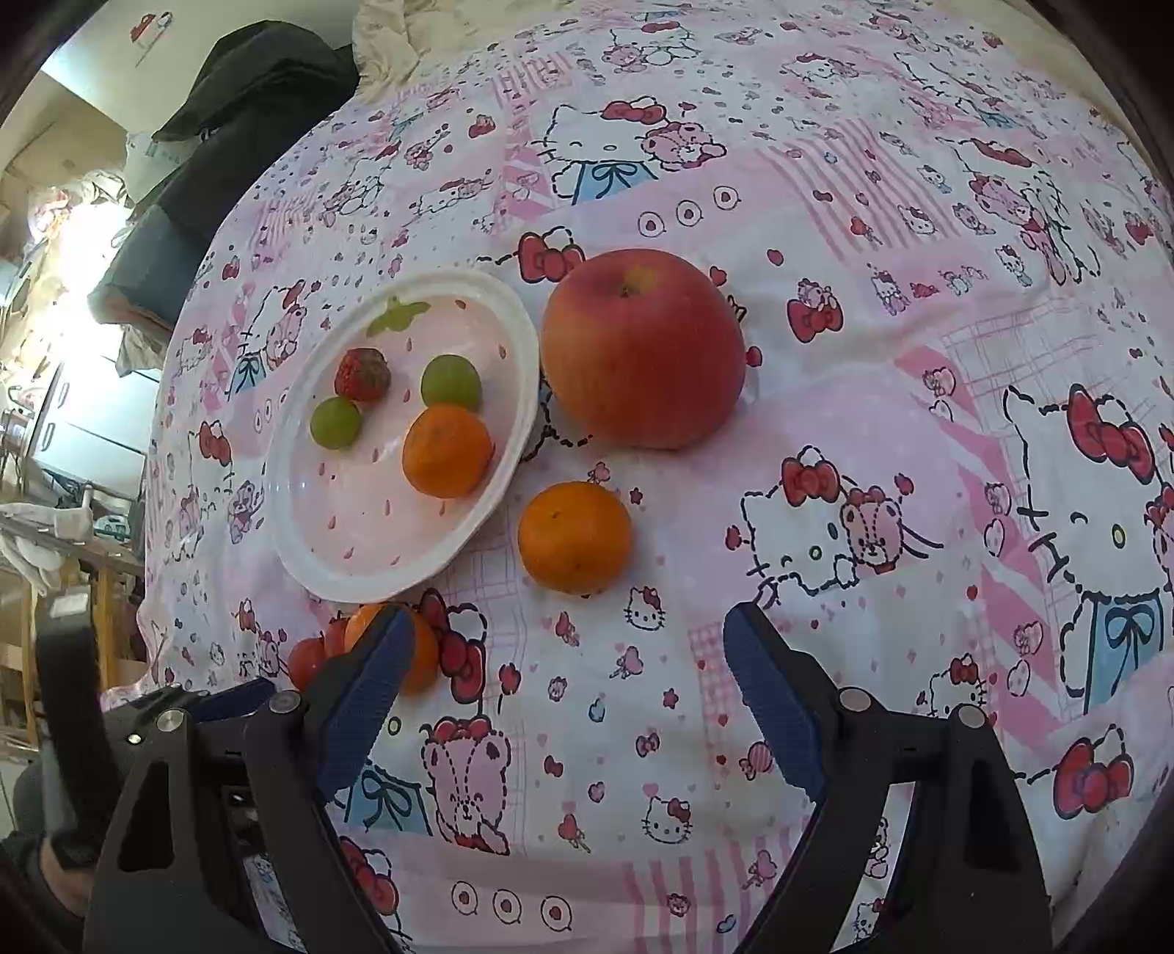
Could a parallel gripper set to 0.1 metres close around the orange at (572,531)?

yes

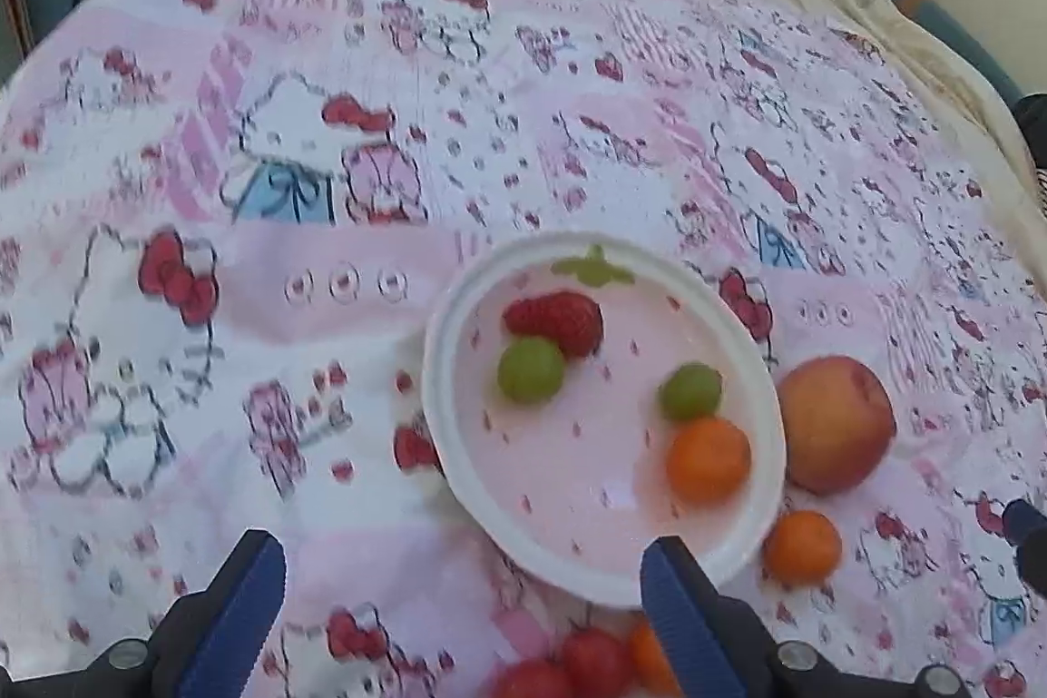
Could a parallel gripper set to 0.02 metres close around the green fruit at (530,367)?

no

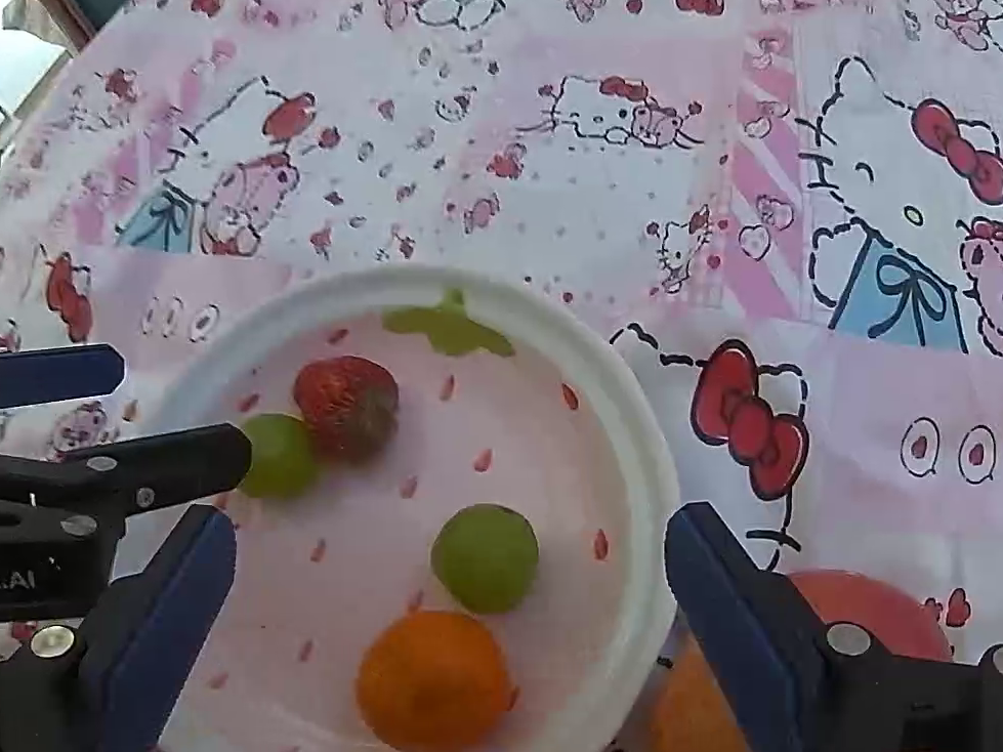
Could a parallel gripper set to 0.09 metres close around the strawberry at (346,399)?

yes

